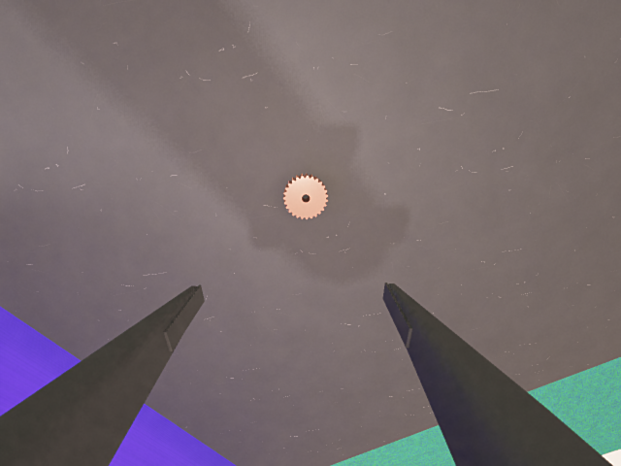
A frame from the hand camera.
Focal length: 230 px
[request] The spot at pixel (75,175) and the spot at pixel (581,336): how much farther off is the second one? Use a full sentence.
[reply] Taking the spot at pixel (75,175) as the reference, the spot at pixel (581,336) is farther away by 180 mm.
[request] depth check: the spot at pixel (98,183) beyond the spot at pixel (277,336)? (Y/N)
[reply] N
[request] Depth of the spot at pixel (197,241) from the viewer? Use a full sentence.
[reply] The z-distance from the camera to the spot at pixel (197,241) is 300 mm.
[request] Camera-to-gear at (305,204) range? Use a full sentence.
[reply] The camera sees the gear at (305,204) at a depth of 272 mm.
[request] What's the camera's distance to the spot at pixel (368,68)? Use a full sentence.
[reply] The spot at pixel (368,68) sits 238 mm from the camera.
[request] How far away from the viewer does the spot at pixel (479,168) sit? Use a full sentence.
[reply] The spot at pixel (479,168) lies at roughly 290 mm from the camera.
